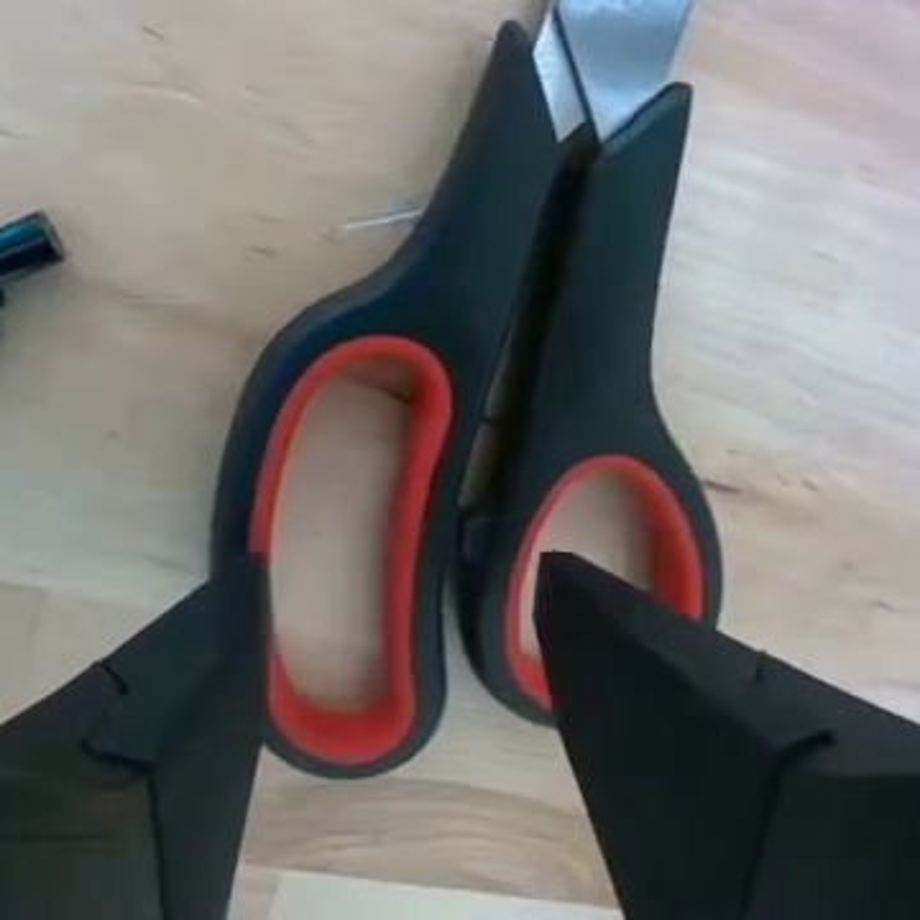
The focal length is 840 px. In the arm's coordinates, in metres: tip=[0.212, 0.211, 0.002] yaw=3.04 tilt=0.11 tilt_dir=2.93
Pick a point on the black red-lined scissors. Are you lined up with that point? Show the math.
Black red-lined scissors: pixel (558, 422)
Where the gripper would land: (418, 582)
Offset right in the picture ~ 0.018 m
Offset up in the picture ~ 0.022 m
Picture right, in the arm's axes = (cos(yaw), sin(yaw)) = (cos(3.04), sin(3.04)) = (-0.995, 0.101)
Picture up, in the arm's axes = (-sin(yaw), cos(yaw)) = (-0.101, -0.995)
Move = offset right * picture right + offset up * picture up = 0.018 * (-0.995, 0.101) + 0.022 * (-0.101, -0.995) = (-0.020, -0.020) m
Goal = tip + move = (0.212, 0.211) + (-0.020, -0.020) = (0.192, 0.191) m
Length of the move = sqrt((-0.020)**2 + (-0.020)**2) = 0.028 m
Lined up (within 0.02 m)? 0.028 >= 0.02, so no
